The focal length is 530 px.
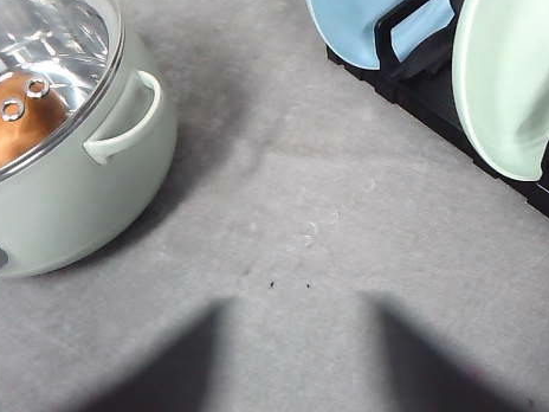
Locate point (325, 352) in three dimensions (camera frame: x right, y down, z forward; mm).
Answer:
(37, 105, 389)

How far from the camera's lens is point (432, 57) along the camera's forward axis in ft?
1.61

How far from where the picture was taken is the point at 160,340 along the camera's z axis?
41.6 centimetres

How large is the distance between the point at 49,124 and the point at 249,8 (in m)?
0.27

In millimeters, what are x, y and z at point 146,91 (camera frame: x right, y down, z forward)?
(-97, -87, 407)

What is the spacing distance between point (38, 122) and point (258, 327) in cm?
23.7

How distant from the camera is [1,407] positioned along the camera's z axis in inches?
16.34

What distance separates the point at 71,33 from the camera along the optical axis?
48.5 centimetres

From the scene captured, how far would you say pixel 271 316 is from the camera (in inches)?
16.09

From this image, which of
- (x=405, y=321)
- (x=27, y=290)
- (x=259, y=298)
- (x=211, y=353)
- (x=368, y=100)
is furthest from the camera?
(x=368, y=100)

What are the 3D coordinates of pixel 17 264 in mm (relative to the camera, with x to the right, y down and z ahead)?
(-193, 44, 416)

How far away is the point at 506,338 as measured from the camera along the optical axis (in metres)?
0.37

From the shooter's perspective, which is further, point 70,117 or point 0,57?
point 0,57

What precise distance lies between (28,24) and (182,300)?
286 mm

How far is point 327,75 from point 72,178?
0.876ft

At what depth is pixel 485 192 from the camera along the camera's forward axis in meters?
0.43

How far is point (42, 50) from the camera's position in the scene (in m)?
0.51

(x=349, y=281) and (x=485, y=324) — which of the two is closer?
(x=485, y=324)

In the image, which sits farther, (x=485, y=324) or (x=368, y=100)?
(x=368, y=100)

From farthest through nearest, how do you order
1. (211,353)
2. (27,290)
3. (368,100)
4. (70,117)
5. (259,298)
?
(368,100)
(27,290)
(259,298)
(70,117)
(211,353)

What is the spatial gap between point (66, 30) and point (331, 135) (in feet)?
0.84

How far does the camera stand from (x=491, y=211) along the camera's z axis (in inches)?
16.65

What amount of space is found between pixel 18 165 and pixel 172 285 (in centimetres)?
14.9
